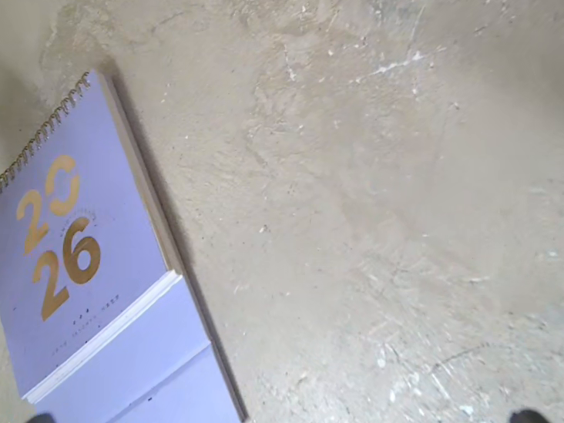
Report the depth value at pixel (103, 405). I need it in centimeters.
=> 31.2
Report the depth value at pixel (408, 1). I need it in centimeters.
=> 22.0
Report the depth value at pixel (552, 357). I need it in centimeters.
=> 19.1
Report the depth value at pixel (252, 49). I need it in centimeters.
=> 26.6
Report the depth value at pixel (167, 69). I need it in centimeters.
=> 30.1
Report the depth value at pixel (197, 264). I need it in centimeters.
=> 28.3
